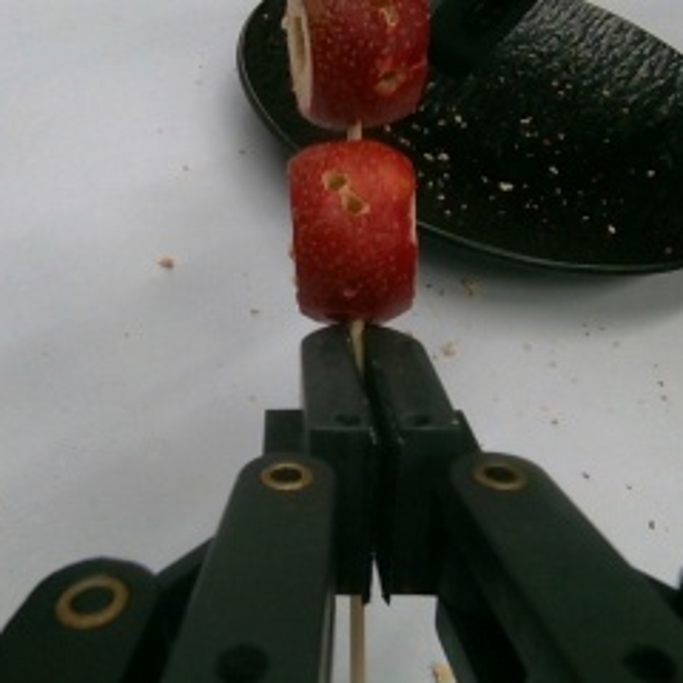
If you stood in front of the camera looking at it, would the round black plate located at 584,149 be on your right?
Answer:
no
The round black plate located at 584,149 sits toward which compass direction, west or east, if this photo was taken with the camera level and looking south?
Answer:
west
